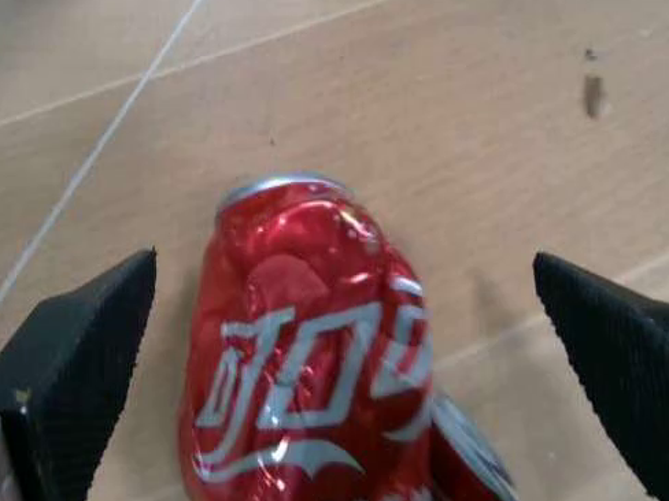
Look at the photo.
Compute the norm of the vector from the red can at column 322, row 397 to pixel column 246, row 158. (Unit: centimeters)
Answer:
About 10.7 centimeters
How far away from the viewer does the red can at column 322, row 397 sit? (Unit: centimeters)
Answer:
About 11.2 centimeters
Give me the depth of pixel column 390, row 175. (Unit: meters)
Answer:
About 0.194 meters
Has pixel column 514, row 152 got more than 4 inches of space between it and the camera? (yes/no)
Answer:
Yes
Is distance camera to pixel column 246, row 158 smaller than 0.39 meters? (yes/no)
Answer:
Yes
